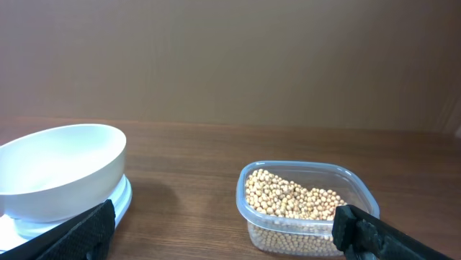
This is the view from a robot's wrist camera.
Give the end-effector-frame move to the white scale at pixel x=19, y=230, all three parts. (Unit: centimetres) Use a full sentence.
Getting the fingertips onto the white scale requires moving 24.6 cm left, 15.0 cm down and 12.5 cm forward.
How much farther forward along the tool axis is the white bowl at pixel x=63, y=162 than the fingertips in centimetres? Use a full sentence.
Along the tool axis, the white bowl sits beyond the tool tip by 23.4 cm.
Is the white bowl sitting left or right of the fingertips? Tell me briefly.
The white bowl is positioned to the gripper's left.
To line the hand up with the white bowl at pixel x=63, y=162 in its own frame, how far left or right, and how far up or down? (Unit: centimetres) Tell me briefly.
Move the gripper 26.0 cm left and 12.6 cm down.
